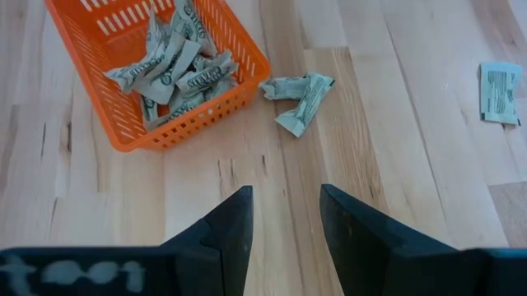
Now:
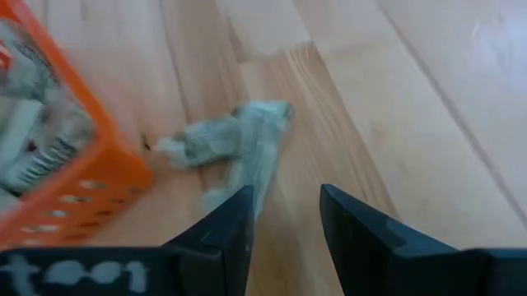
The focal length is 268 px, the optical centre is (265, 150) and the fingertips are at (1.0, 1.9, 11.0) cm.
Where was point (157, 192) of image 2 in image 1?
[250, 109]
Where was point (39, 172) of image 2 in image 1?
[200, 82]
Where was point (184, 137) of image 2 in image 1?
[273, 83]
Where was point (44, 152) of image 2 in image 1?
[208, 72]
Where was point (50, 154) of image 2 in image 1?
[210, 74]
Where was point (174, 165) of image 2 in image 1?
[266, 97]
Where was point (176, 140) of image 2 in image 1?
[269, 83]
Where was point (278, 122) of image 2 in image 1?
[326, 87]
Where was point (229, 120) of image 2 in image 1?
[300, 79]
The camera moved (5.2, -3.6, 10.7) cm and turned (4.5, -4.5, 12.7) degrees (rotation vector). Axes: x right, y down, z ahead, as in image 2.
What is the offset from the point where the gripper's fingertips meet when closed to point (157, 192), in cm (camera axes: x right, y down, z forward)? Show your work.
In image 1: (250, 109)
Lens distortion: small
Corrected for the turn = (250, 109) rotated by (-4.5, 4.5, -12.7) degrees = (265, 132)
Disparity in x = 265 - 157 = 108 px
Pixels from centre = 265 - 265 = 0 px
Depth = (focal length · move right - pixels from centre · move ahead) / disparity = (268 · 5.2 - 0 · 10.7) / 108 = (1393.6 - 0) / 108 = 1393.6 / 108 = 12.9 cm
Right of the camera = (x - centre x) · depth / focal length = (157 - 265) · 12.9 / 268 = -5.2 cm
Down from the camera = (y - centre y) · depth / focal length = (192 - 150) · 12.9 / 268 = 2.0 cm
Offset = (right, down, depth) - fingertips = (-5.2, 2.0, 12.9) - (1.0, 1.9, 11.0) = (-6.2, 0.1, 1.9) cm
Would closing now pinch that exact spot? no
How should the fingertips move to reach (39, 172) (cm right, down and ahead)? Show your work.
In image 1: (200, 82)
Lens distortion: small
Corrected for the turn = (200, 82) rotated by (-4.5, 4.5, -12.7) degrees = (212, 118)
Disparity in x = 212 - 39 = 173 px
Pixels from centre = 212 - 265 = -53 px
Depth = (focal length · move right - pixels from centre · move ahead) / disparity = (268 · 5.2 - (-53) · 10.7) / 173 = (1393.6 - (-567.1)) / 173 = 1960.7 / 173 = 11.3 cm
Right of the camera ≈ -9.7 cm
Down from the camera ≈ 0.9 cm
Offset = (right, down, depth) - fingertips = (-9.7, 0.9, 11.3) - (1.0, 1.9, 11.0) = (-10.7, -1.0, 0.3) cm
Would closing now pinch that exact spot? no
